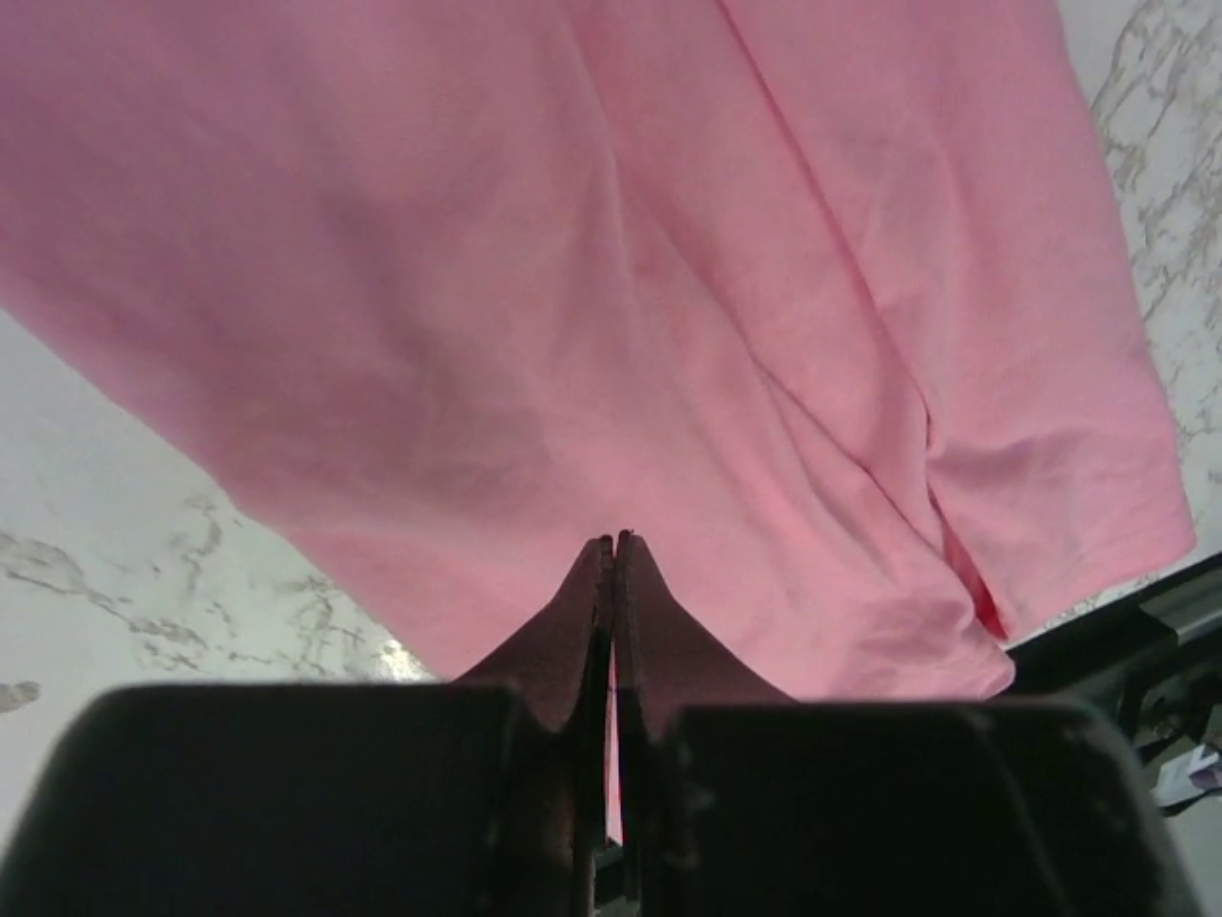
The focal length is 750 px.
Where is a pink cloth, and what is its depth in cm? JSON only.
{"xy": [485, 285], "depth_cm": 15.9}
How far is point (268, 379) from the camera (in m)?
0.153
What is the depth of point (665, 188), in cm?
16.5
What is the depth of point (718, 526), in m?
0.207
